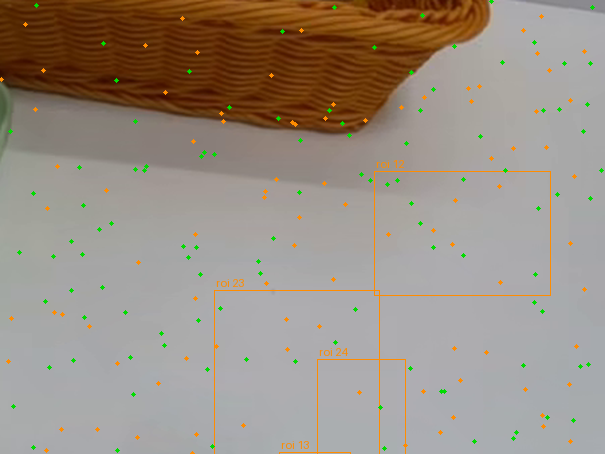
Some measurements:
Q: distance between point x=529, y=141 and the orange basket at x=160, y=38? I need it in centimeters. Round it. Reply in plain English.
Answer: Going straight from point x=529, y=141 to the orange basket at x=160, y=38 covers 22 centimetres.
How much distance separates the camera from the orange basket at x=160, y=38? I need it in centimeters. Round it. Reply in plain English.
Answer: Looking through the camera, the orange basket at x=160, y=38 is about 40 centimetres away.
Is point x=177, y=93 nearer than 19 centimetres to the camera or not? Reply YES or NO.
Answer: NO
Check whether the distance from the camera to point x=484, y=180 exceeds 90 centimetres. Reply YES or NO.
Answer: NO
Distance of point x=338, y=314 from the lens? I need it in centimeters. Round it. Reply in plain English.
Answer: The estimated depth of point x=338, y=314 from the camera is 38 centimetres.
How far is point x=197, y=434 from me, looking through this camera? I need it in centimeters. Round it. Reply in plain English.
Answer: Looking through the camera, point x=197, y=434 is about 32 centimetres away.
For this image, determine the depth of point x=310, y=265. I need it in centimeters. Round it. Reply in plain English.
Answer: Looking through the camera, point x=310, y=265 is about 39 centimetres away.
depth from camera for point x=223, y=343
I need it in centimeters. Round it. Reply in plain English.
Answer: The camera sees point x=223, y=343 at a depth of 35 centimetres.
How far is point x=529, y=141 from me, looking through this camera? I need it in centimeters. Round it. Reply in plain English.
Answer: From the viewpoint of this photo, point x=529, y=141 is 49 centimetres away.
